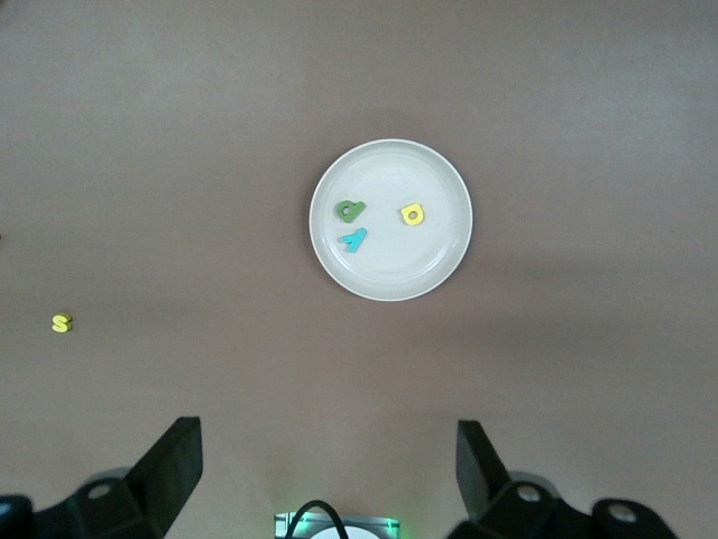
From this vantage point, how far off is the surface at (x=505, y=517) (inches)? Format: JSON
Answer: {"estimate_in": 3.8}
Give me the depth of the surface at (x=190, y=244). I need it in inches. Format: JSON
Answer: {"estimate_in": 22.1}
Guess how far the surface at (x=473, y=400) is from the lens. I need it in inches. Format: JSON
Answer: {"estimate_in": 24.3}
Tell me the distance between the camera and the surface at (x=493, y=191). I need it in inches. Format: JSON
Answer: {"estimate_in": 21.3}
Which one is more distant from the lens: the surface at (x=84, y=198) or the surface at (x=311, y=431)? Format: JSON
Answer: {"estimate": "surface at (x=311, y=431)"}
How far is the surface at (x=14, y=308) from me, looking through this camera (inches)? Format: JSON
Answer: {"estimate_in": 23.1}
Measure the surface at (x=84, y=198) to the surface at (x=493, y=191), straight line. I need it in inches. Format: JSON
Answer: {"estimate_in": 20.3}
